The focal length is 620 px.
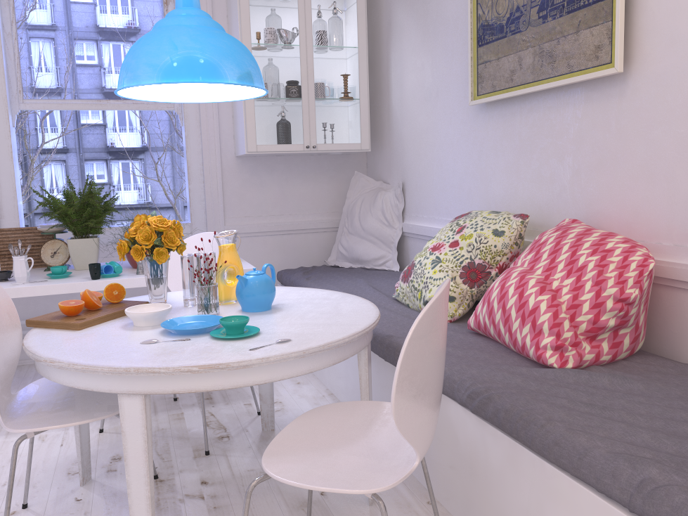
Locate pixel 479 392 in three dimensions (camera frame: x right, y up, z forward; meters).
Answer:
(0.38, -0.38, 1.74)

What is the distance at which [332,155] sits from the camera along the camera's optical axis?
4393 mm

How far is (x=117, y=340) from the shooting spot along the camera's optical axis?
182 cm

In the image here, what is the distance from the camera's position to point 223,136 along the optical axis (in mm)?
4131

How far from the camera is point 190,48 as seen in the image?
6.97 ft

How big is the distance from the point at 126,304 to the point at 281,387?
1234mm

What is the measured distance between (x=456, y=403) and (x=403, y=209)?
2185mm

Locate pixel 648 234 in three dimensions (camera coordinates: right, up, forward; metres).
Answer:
(1.03, 0.08, 2.09)

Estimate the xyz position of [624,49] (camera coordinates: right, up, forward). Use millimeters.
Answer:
(962, 715, 2133)

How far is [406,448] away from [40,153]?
6.50 meters

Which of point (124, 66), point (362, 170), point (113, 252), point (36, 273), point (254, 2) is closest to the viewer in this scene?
point (124, 66)

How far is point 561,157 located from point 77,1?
10.3ft

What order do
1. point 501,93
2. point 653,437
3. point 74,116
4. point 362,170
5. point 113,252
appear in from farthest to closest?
point 74,116 > point 362,170 > point 113,252 > point 501,93 > point 653,437

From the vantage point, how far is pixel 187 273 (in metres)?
2.25

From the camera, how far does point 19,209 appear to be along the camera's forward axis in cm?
384

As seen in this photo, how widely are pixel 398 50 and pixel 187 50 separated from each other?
202 centimetres

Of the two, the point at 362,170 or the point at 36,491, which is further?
the point at 362,170

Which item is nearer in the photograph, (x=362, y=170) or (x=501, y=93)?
(x=501, y=93)

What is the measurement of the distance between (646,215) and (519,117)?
821mm

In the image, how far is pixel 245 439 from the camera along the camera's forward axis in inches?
103

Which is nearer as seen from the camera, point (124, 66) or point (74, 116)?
point (124, 66)

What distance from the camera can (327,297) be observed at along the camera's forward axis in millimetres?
2370

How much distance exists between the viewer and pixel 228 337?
5.82 feet
